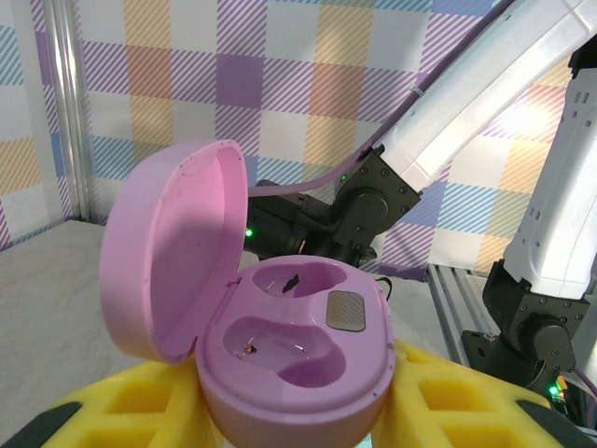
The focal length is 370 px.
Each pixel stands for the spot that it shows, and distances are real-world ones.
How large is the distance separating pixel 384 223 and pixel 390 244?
0.418 meters

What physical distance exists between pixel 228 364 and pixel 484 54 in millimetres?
296

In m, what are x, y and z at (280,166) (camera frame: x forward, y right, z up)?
(0.704, -0.025, 0.112)

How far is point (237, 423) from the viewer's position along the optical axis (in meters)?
0.071

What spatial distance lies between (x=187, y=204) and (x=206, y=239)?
0.018 meters

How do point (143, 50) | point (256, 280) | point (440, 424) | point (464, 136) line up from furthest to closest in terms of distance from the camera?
point (143, 50), point (464, 136), point (256, 280), point (440, 424)

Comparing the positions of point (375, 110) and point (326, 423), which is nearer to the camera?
point (326, 423)

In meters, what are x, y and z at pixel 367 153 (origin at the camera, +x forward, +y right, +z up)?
(0.316, 0.064, 0.062)

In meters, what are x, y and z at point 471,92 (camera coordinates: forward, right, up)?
(0.282, 0.138, 0.102)

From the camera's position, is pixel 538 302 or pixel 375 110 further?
pixel 375 110

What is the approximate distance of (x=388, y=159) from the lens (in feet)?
0.986

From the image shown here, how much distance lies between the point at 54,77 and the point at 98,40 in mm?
107

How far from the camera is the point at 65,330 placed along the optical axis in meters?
0.442

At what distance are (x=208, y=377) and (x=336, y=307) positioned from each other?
0.113 feet

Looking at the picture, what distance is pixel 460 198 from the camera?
662 millimetres

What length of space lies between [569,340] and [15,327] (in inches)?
23.69

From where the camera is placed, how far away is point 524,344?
352 mm

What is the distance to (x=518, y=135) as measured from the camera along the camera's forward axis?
61.1 centimetres

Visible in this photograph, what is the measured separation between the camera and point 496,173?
63.7cm

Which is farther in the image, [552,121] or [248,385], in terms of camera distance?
[552,121]

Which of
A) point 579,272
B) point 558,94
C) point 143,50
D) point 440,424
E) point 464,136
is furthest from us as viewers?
point 143,50

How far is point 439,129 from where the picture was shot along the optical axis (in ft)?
0.960

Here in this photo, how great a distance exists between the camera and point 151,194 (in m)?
0.069
